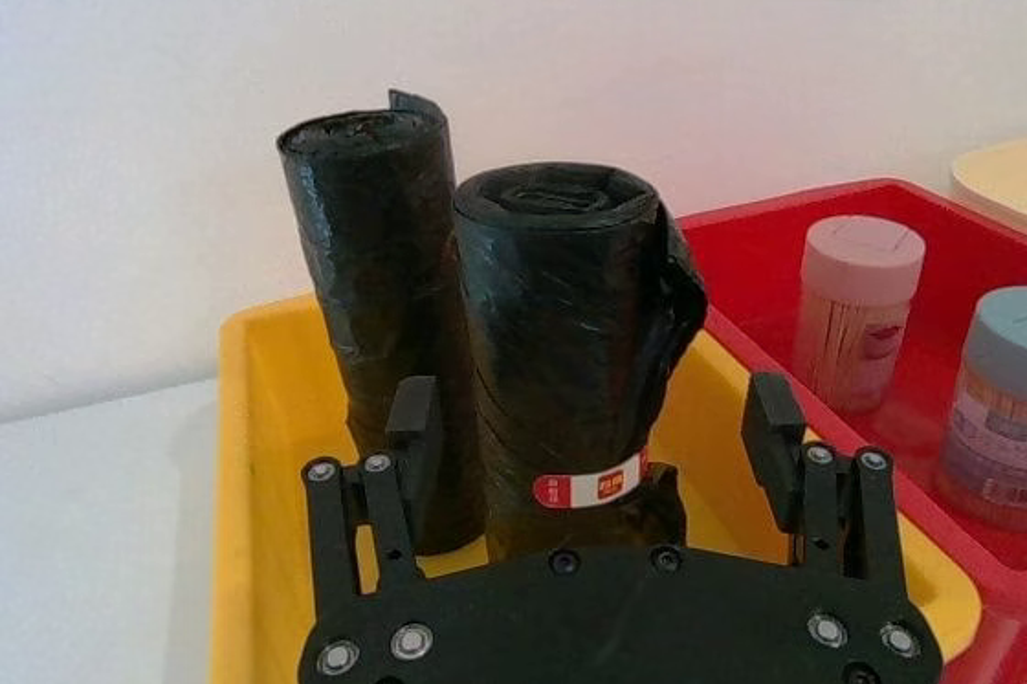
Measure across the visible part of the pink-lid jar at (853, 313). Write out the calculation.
Physical size: about 4.8 cm
Edge pixels: (798, 304), (907, 323)
Size in the image = sqrt((907 - 798)^2 + (323 - 304)^2) = 111 px
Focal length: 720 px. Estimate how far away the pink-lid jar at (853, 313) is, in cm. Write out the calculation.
Distance from the camera = focal length * physical size / size in the image = 720 * 4.8 / 111 = 31.1 cm
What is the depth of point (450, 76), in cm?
35.8
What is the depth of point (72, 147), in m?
0.300
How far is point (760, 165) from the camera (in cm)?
46.7
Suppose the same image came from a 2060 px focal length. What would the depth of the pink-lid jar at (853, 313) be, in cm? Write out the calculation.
Distance from the camera = focal length * physical size / size in the image = 2060 * 4.8 / 111 = 89.1 cm
